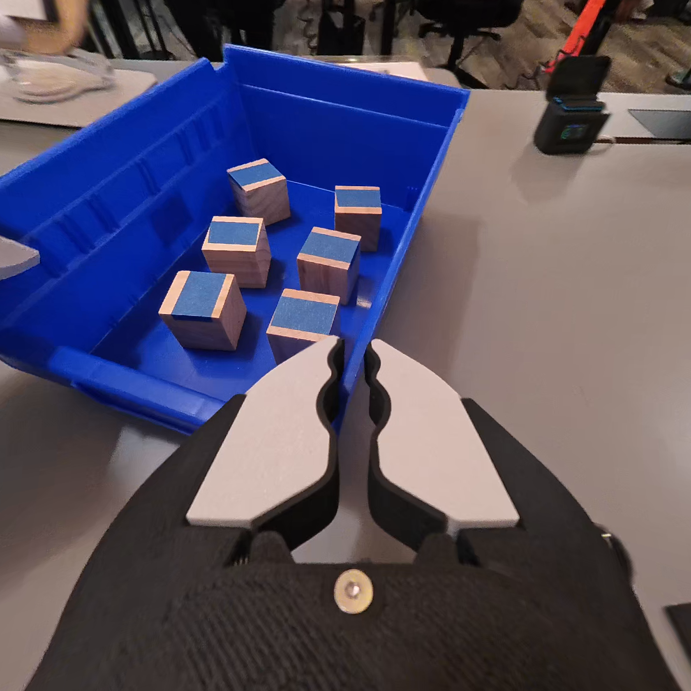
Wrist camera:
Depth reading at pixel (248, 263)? 25.3 centimetres
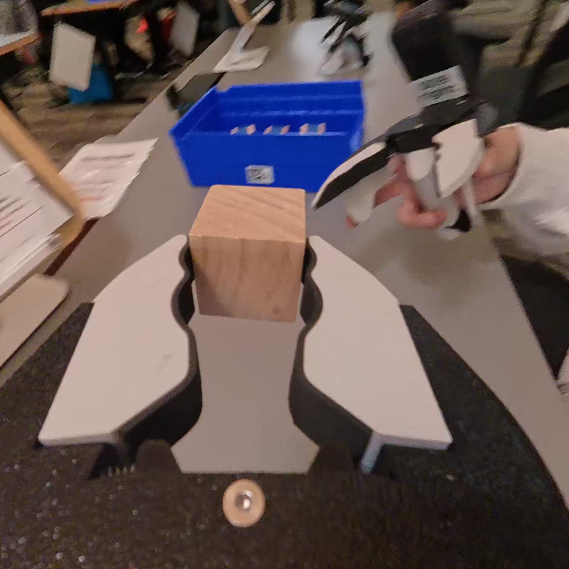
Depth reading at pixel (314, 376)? 7.5 centimetres
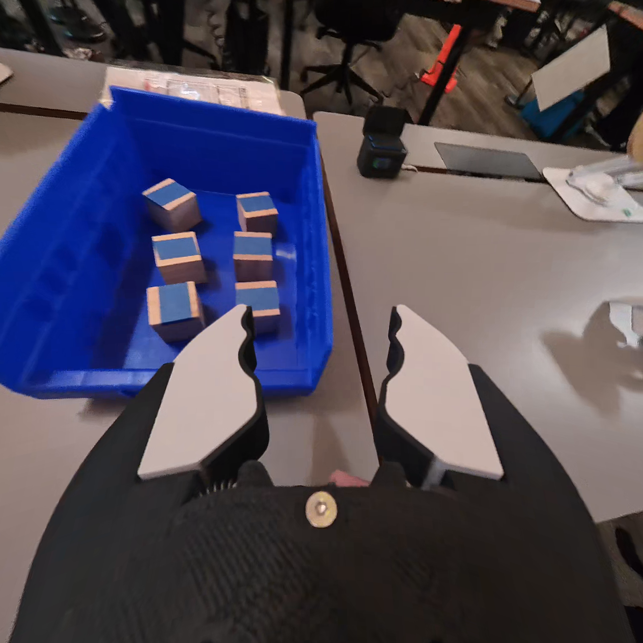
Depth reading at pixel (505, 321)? 38.5 centimetres
